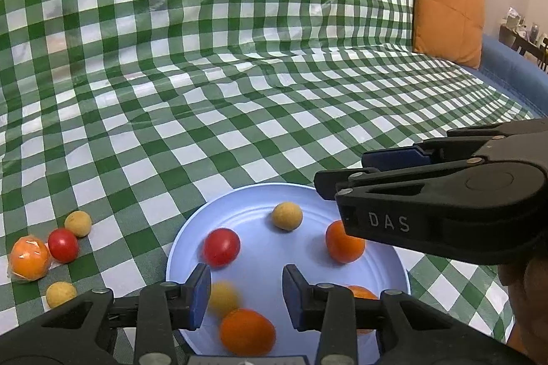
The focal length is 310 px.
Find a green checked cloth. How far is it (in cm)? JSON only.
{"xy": [128, 71], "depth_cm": 48.1}
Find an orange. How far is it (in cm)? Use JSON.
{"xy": [246, 332], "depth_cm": 18.7}
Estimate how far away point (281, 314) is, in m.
0.23
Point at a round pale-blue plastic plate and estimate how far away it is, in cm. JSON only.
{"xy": [243, 210], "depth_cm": 29.4}
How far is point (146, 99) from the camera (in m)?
0.43
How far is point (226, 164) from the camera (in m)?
0.35
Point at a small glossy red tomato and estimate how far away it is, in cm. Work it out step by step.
Location: (222, 242)
Endpoints: (221, 228), (221, 266)
Span in pixels = 266 - 228 = 38 px
Real span ≈ 3.2 cm
Depth = focal length · real span / span in pixels = 310 · 3.2 / 38 = 26.1 cm
